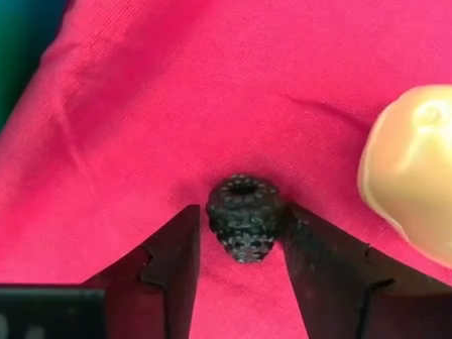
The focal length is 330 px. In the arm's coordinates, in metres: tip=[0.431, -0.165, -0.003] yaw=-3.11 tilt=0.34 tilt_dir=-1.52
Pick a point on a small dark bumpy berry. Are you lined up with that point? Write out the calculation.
Small dark bumpy berry: pixel (245, 204)
Spot straight below the gripper: (232, 218)
Error right in the picture ≈ 0.003 m
Error up in the picture ≈ 0.007 m
Picture right, in the arm's axes = (cos(yaw), sin(yaw)) = (cos(-3.11), sin(-3.11)) = (-1.000, -0.032)
Picture up, in the arm's axes = (-sin(yaw), cos(yaw)) = (0.032, -1.000)
Move = error right · picture right + error up · picture up = 0.003 · (-1.000, -0.032) + 0.007 · (0.032, -1.000) = (-0.003, -0.007) m
New position = tip + move = (0.431, -0.165) + (-0.003, -0.007) = (0.428, -0.172) m
Distance to move = √((-0.003)² + (-0.007)²) = 0.008 m
Lined up (within 0.02 m)? 0.008 < 0.02, so yes
